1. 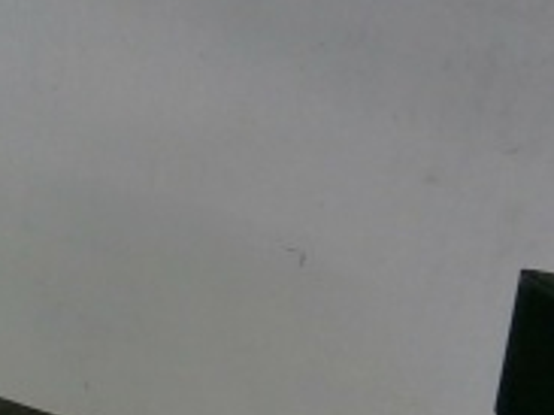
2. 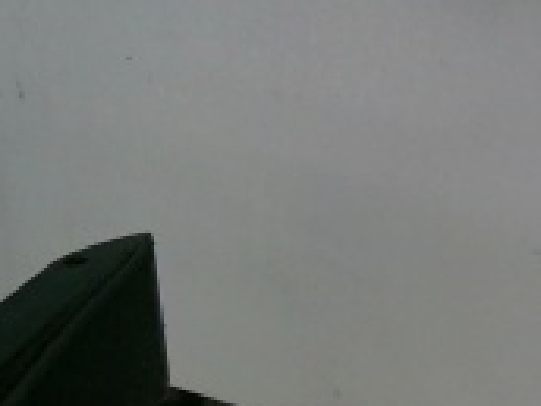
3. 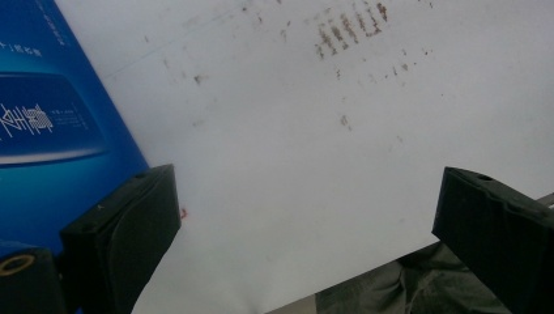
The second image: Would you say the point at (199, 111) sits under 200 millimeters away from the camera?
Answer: nope
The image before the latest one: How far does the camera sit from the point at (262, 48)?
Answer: about 276 millimeters
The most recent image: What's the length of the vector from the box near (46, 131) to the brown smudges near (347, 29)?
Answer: about 248 millimeters
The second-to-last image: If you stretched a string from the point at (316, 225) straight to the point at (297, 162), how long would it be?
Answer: about 27 millimeters
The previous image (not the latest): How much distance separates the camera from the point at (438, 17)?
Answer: about 245 millimeters
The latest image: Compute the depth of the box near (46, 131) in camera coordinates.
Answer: about 181 millimeters
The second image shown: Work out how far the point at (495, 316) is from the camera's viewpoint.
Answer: about 259 millimeters
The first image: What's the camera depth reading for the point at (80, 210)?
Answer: about 258 millimeters
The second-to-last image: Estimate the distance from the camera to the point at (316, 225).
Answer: about 282 millimeters
